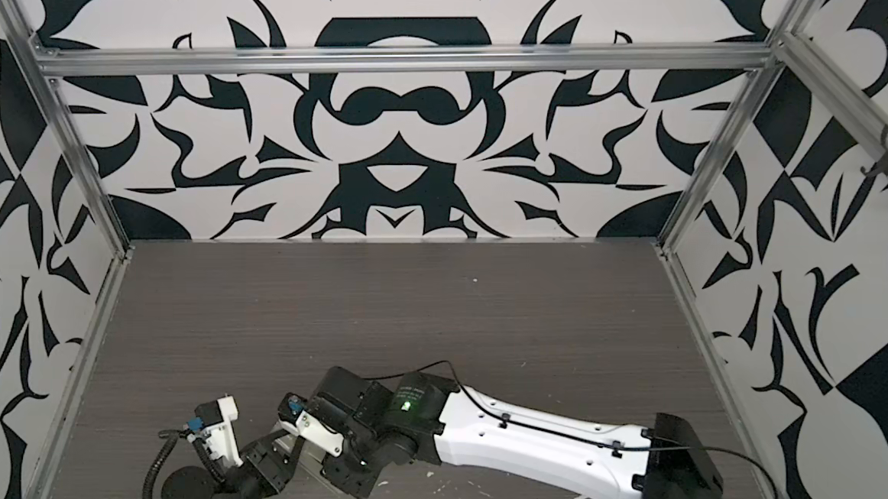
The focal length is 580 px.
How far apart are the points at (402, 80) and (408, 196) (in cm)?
24.0
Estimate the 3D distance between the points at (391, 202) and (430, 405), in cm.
70.8
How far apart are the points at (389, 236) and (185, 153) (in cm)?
44.9
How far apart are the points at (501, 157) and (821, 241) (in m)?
0.52
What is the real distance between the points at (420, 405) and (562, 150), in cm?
74.6
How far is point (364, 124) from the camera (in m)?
1.05
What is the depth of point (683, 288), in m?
1.22
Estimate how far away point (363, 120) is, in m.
1.05
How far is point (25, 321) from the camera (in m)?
0.95
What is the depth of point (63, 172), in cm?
108.2
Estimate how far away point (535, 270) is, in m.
1.23
